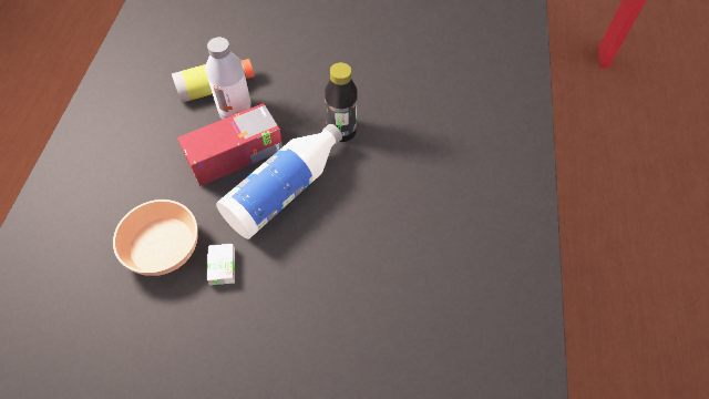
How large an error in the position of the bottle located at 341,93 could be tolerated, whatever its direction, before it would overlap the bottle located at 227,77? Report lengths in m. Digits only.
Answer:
0.13
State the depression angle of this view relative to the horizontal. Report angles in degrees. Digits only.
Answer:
59
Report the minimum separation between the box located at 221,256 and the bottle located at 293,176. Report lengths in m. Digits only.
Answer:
0.02
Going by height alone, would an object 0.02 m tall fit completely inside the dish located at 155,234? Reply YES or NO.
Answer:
YES.
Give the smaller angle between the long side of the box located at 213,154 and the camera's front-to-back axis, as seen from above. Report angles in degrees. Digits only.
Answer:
60
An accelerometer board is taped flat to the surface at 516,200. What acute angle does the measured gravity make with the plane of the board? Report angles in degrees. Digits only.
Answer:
90
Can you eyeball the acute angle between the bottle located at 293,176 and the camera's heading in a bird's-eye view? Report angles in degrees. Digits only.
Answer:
41
